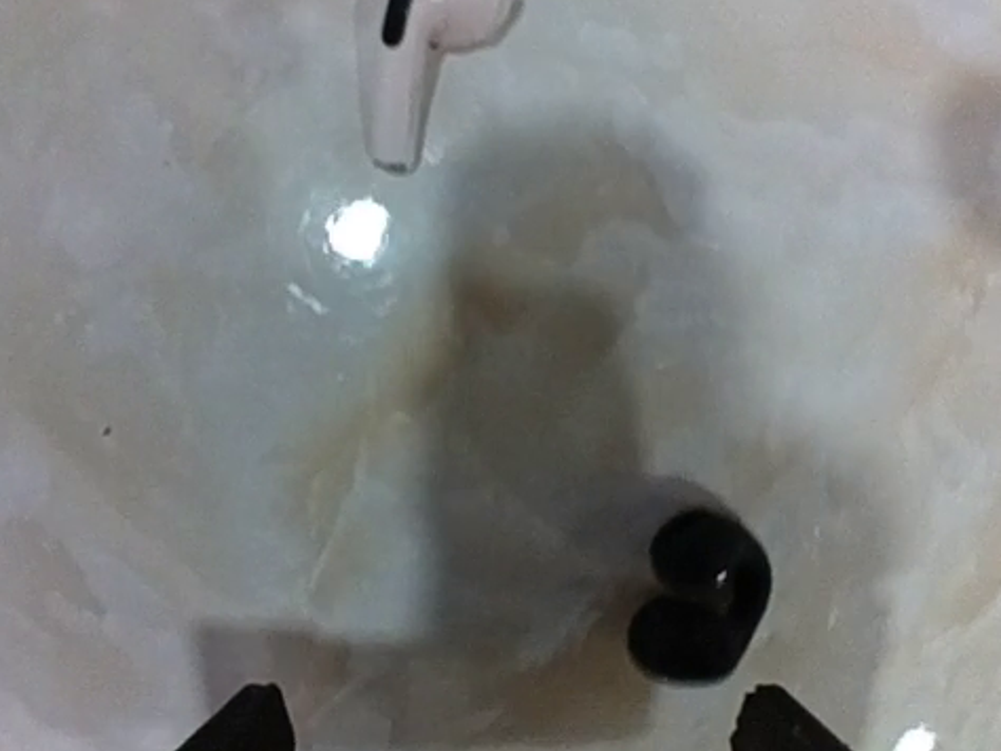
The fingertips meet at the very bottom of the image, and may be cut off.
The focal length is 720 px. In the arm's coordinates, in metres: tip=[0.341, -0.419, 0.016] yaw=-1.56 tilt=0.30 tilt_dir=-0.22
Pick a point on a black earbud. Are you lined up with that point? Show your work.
Black earbud: pixel (702, 595)
Where the gripper would land: (505, 674)
Error right in the image ≈ 0.028 m
Error up in the image ≈ 0.016 m
Image right, in the arm's axes = (cos(yaw), sin(yaw)) = (cos(-1.56), sin(-1.56)) = (0.011, -1.000)
Image up, in the arm's axes = (-sin(yaw), cos(yaw)) = (1.000, 0.011)
Move = error right × image right + error up × image up = 0.028 × (0.011, -1.000) + 0.016 × (1.000, 0.011) = (0.016, -0.028) m
New position = tip + move = (0.341, -0.419) + (0.016, -0.028) = (0.357, -0.447) m
Distance to move = √(0.016² + (-0.028)²) = 0.032 m
Lined up (within 0.02 m)? 0.032 ≥ 0.02, so no
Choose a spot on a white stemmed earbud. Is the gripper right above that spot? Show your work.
White stemmed earbud: pixel (421, 30)
Where the gripper would land: (505, 674)
Error right in the image ≈ -0.012 m
Error up in the image ≈ 0.093 m
Image right, in the arm's axes = (cos(yaw), sin(yaw)) = (cos(-1.56), sin(-1.56)) = (0.011, -1.000)
Image up, in the arm's axes = (-sin(yaw), cos(yaw)) = (1.000, 0.011)
Move = error right × image right + error up × image up = -0.012 × (0.011, -1.000) + 0.093 × (1.000, 0.011) = (0.093, 0.013) m
New position = tip + move = (0.341, -0.419) + (0.093, 0.013) = (0.434, -0.406) m
Distance to move = √(0.093² + 0.013²) = 0.094 m
Lined up (within 0.02 m)? 0.094 ≥ 0.02, so no
